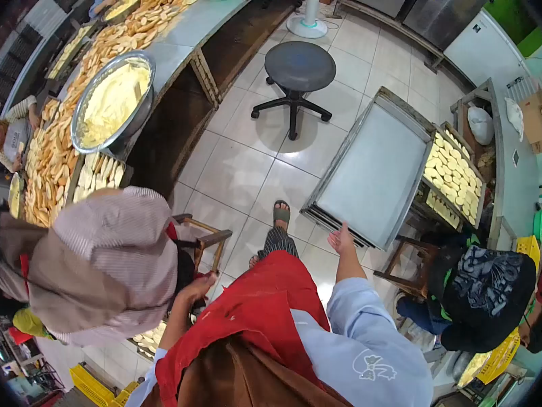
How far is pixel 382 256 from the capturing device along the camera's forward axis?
1.25 m

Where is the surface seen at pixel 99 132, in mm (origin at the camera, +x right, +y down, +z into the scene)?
(-771, -314, 662)

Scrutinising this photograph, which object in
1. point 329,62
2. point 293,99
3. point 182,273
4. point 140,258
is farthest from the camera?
point 293,99

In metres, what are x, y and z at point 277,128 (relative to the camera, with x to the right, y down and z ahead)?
(0.045, -0.500, 1.329)

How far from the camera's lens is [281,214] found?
1268mm

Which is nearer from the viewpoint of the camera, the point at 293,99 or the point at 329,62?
the point at 329,62

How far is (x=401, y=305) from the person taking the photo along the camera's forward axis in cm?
113.1

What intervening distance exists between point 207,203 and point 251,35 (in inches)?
54.47

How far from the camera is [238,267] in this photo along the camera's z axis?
126.7cm

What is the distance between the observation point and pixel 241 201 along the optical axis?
1.29 m

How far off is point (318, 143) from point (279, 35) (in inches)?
41.75

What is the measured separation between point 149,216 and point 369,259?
1.32 m

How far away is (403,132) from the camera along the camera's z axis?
0.79m

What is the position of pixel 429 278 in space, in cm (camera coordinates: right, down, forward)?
(72.9, 34.7, 70.6)

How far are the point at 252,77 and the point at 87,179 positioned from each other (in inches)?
50.33

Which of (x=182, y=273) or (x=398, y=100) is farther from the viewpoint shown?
(x=398, y=100)

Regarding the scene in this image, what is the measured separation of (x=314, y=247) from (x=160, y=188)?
1.07 meters

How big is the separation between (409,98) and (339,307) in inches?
70.84

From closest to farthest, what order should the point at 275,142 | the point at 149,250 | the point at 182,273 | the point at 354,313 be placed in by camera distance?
the point at 354,313, the point at 149,250, the point at 182,273, the point at 275,142

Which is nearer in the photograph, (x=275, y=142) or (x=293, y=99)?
(x=293, y=99)

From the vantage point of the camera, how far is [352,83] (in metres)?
1.36

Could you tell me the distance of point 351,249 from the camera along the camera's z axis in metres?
0.56

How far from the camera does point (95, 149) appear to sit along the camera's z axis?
54.2cm
